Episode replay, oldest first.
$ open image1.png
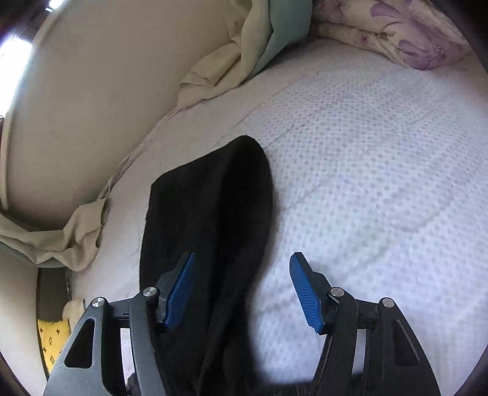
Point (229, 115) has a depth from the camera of 259 mm.
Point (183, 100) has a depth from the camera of 367 mm.
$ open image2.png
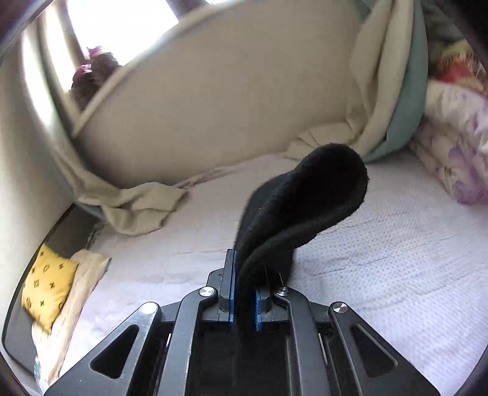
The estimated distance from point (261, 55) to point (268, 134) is 242 mm.
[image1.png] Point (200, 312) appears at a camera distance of 139 mm.
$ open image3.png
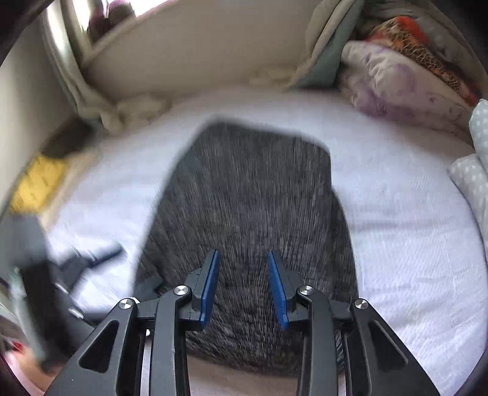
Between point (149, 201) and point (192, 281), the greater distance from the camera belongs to point (149, 201).
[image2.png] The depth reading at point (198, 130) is 552 mm.
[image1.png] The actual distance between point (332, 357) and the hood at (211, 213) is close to 133 mm.
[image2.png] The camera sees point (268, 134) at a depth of 530 mm.
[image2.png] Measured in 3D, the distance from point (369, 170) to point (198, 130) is 492 mm.
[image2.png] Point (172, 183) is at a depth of 694 mm.
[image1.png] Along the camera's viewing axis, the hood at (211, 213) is 154 mm out.
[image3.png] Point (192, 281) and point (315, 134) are 402 mm apart.
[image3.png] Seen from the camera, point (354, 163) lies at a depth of 300 mm.
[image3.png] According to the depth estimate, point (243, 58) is 566 mm from the camera.
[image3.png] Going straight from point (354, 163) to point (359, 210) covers 110 mm.
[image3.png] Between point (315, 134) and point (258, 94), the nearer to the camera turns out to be point (315, 134).
